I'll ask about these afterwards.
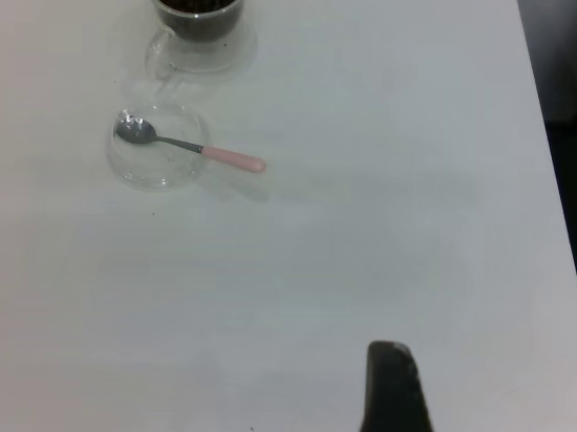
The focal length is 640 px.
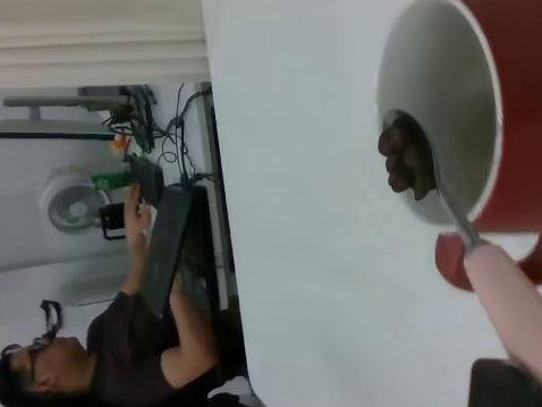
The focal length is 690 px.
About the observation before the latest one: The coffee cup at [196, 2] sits 0.548 m from the camera.
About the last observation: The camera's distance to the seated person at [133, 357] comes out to 1.903 m.
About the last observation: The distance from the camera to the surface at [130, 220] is 2.041 m.
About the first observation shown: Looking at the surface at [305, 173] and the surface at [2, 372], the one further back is the surface at [305, 173].
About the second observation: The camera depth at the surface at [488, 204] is 0.203 m.
